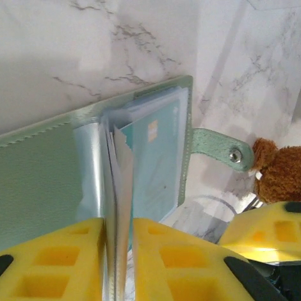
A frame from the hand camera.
Is the pointing axis of your fingers within 30 mm of the grey-green card holder at pixel (21, 180)? No.
How far forward along the gripper's pointing direction does the grey-green card holder at pixel (21, 180) sit relative to the gripper's fingertips in millimetres? 12
Is the brown teddy bear at pixel (290, 169) left or right of the gripper, and by how much in millimetres? Use signs: + is left. -253
What forward advance puts the fingertips level with the brown teddy bear at pixel (290, 169) in millimetres? 245
What's the spacing between the jaw tips and the teal-blue credit card at pixel (152, 161) in millimetres? 58
